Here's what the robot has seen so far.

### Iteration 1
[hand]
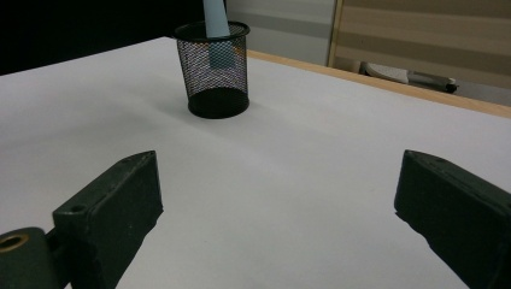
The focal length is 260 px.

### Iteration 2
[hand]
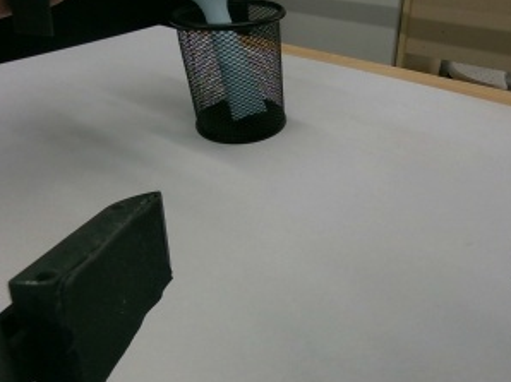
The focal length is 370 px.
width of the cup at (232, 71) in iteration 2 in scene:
3 inches
